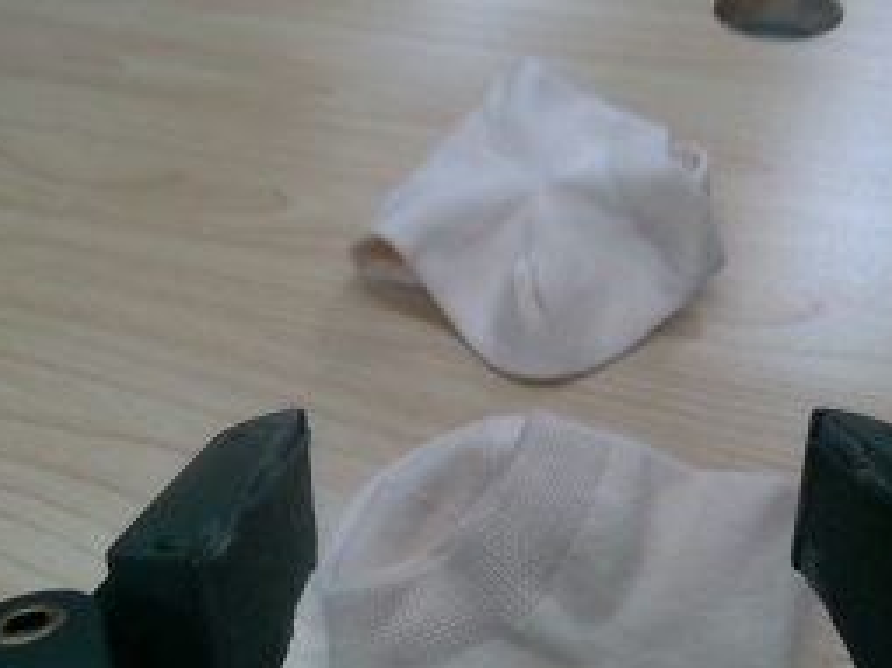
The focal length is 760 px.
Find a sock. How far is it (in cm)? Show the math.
Position in the image: (543, 222)
Endpoints: (438, 147), (674, 311)
Size in the image = sqrt((674 - 438)**2 + (311 - 147)**2) = 287 px
True size ~ 8.3 cm
Depth = focal length * true size / size in the image = 760 * 8.3 / 287 = 22.0 cm
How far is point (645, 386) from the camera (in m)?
0.192
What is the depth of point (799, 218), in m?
0.226
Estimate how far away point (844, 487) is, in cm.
8.9
